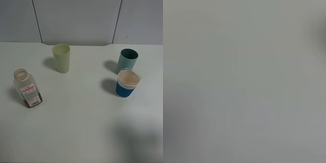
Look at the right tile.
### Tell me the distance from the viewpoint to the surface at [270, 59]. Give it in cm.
About 34.3cm

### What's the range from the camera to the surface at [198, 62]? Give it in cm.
About 35.0cm

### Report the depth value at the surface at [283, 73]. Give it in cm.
About 33.5cm

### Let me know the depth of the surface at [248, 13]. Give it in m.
About 0.370m

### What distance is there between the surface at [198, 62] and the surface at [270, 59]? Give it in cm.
About 7.4cm

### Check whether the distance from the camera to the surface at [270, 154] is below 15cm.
No

